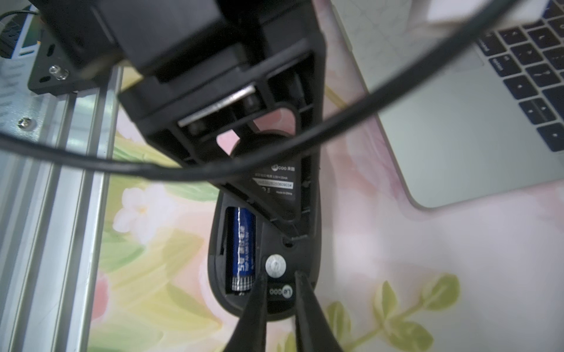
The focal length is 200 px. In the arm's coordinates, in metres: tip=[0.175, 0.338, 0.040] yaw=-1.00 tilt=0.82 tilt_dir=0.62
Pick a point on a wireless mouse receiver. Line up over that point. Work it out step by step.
Wireless mouse receiver: at (280, 292)
Where the gripper would land: (280, 283)
Error right in the image ≈ 0.000 m
Error up in the image ≈ -0.004 m
Image right, in the arm's axes = (cos(yaw), sin(yaw)) = (cos(-1.00), sin(-1.00)) = (0.540, -0.841)
Image up, in the arm's axes = (-sin(yaw), cos(yaw)) = (0.841, 0.540)
Move = error right × image right + error up × image up = 0.000 × (0.540, -0.841) + (-0.004) × (0.841, 0.540) = (-0.003, -0.002) m
Target = tip + move = (0.175, 0.338) + (-0.003, -0.002) = (0.172, 0.336) m
Distance to move = √((-0.003)² + (-0.002)²) = 0.004 m
Lined up before moving (within 0.02 m)? 0.004 < 0.02, so yes
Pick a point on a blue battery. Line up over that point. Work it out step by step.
Blue battery: at (242, 243)
Where the gripper would land: (280, 283)
Error right in the image ≈ -0.020 m
Error up in the image ≈ 0.017 m
Image right, in the arm's axes = (cos(yaw), sin(yaw)) = (cos(-1.00), sin(-1.00)) = (0.540, -0.841)
Image up, in the arm's axes = (-sin(yaw), cos(yaw)) = (0.841, 0.540)
Move = error right × image right + error up × image up = -0.020 × (0.540, -0.841) + 0.017 × (0.841, 0.540) = (0.003, 0.026) m
Target = tip + move = (0.175, 0.338) + (0.003, 0.026) = (0.178, 0.364) m
Distance to move = √(0.003² + 0.026²) = 0.026 m
Lined up before moving (within 0.02 m)? 0.026 ≥ 0.02, so no
